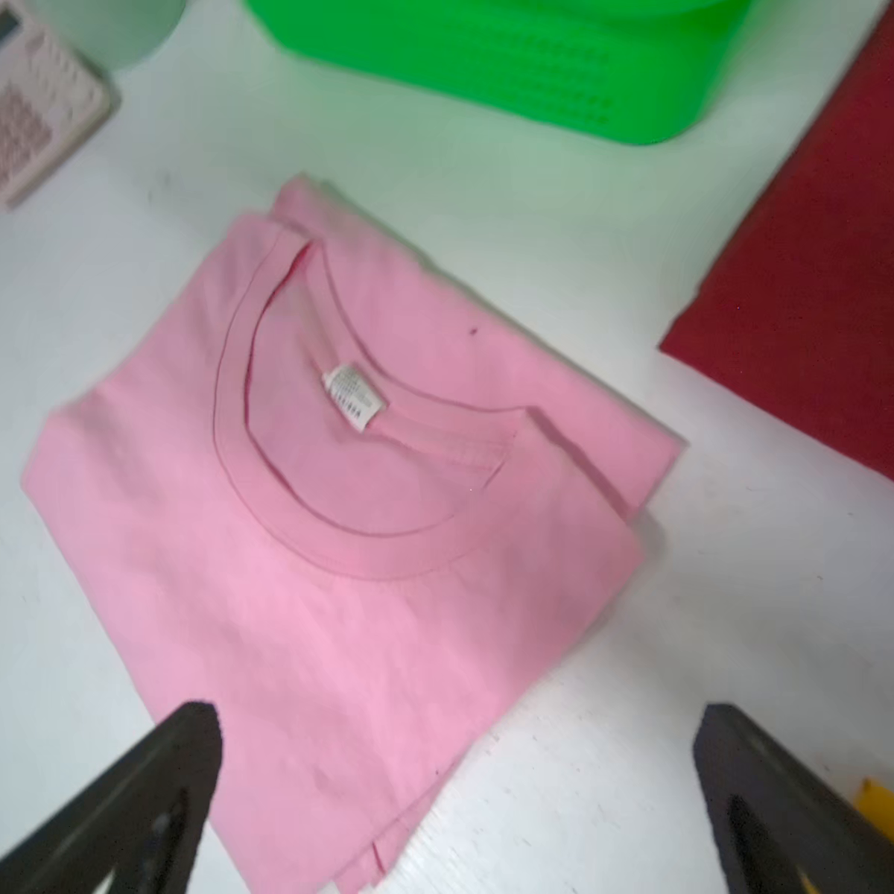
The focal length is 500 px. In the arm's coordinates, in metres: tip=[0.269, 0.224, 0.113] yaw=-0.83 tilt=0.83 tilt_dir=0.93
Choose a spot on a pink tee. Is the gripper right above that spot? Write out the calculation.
Pink tee: at (345, 582)
Where the gripper would land: (500, 684)
Offset right in the picture ≈ -0.066 m
Offset up in the picture ≈ 0.036 m
Picture right, in the arm's axes = (cos(yaw), sin(yaw)) = (cos(-0.83), sin(-0.83)) = (0.675, -0.738)
Picture up, in the arm's axes = (-sin(yaw), cos(yaw)) = (0.738, 0.675)
Move = offset right * picture right + offset up * picture up = -0.066 * (0.675, -0.738) + 0.036 * (0.738, 0.675) = (-0.018, 0.073) m
New position = tip + move = (0.269, 0.224) + (-0.018, 0.073) = (0.251, 0.297) m
Distance to move = sqrt((-0.018)^2 + 0.073^2) = 0.075 m
Lined up (within 0.02 m)? 0.075 >= 0.02, so no
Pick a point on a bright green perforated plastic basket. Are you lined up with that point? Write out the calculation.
Bright green perforated plastic basket: at (598, 66)
Where the gripper would land: (500, 684)
Offset right in the picture ≈ 0.054 m
Offset up in the picture ≈ 0.242 m
Picture right, in the arm's axes = (cos(yaw), sin(yaw)) = (cos(-0.83), sin(-0.83)) = (0.675, -0.738)
Picture up, in the arm's axes = (-sin(yaw), cos(yaw)) = (0.738, 0.675)
Move = offset right * picture right + offset up * picture up = 0.054 * (0.675, -0.738) + 0.242 * (0.738, 0.675) = (0.215, 0.123) m
New position = tip + move = (0.269, 0.224) + (0.215, 0.123) = (0.484, 0.347) m
Distance to move = sqrt(0.215^2 + 0.123^2) = 0.248 m
Lined up (within 0.02 m)? 0.248 >= 0.02, so no
